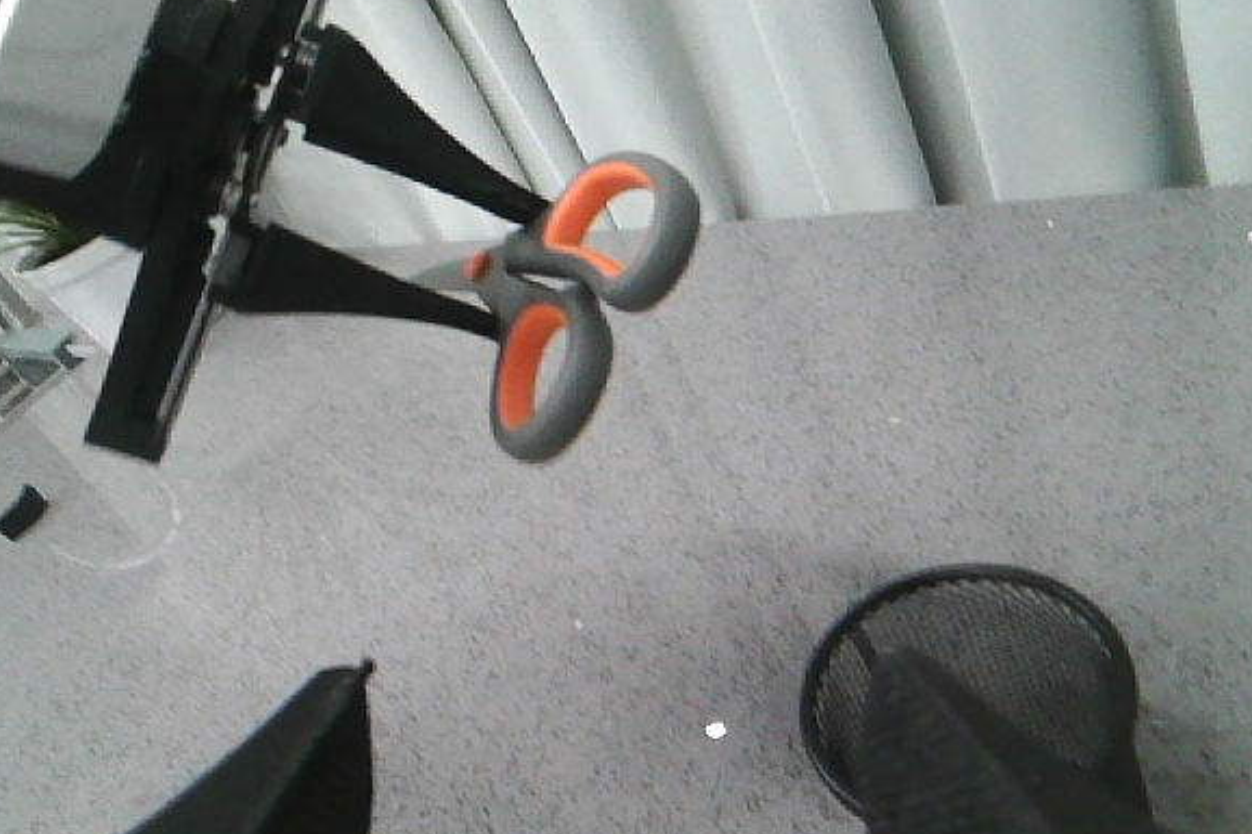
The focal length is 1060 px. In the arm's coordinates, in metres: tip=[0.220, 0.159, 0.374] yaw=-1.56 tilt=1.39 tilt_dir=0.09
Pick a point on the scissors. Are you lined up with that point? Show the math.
Scissors: pixel (538, 423)
Where the gripper would land if lowered vertically: below the picture
Offset right in the picture: about -0.031 m
Offset up in the picture: about 0.129 m
Picture right, in the arm's axes = (cos(yaw), sin(yaw)) = (cos(-1.56), sin(-1.56)) = (0.011, -1.000)
Picture up, in the arm's axes = (-sin(yaw), cos(yaw)) = (1.000, 0.011)
Move = offset right * picture right + offset up * picture up = -0.031 * (0.011, -1.000) + 0.129 * (1.000, 0.011) = (0.129, 0.032) m
Goal = tip + move = (0.220, 0.159) + (0.129, 0.032) = (0.349, 0.191) m
Distance to move = sqrt(0.129^2 + 0.032^2) = 0.133 m
Lined up (within 0.02 m)? 0.133 >= 0.02, so no
